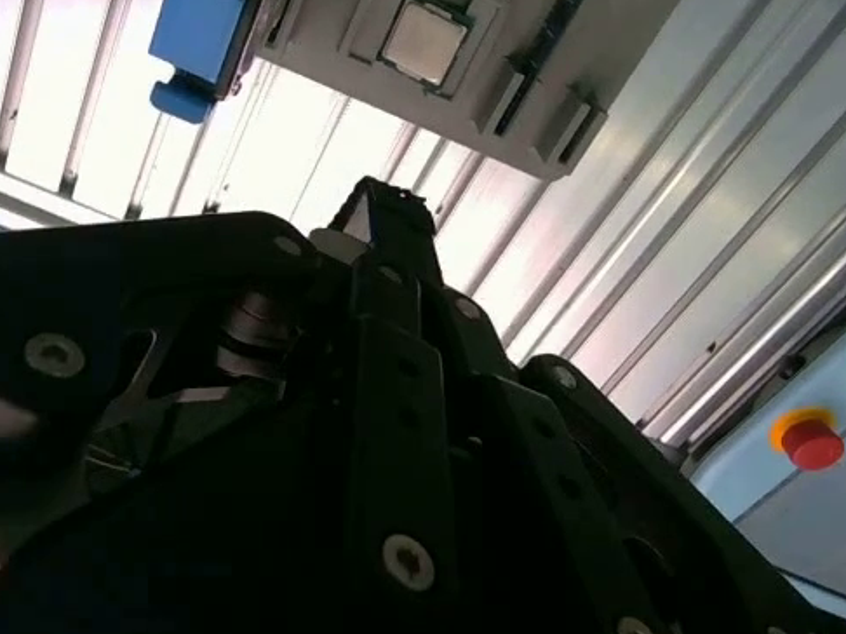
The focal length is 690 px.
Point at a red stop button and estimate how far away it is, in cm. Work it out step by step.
Location: (813, 445)
Opposite edges: (812, 420), (812, 469)
Apparent span = 469 - 420 = 49 px
True span: about 2.8 cm
Depth = focal length * true span / apparent span = 690 * 2.8 / 49 = 39.4 cm
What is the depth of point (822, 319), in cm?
41.3
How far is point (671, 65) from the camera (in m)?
0.344
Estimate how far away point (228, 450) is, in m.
0.076
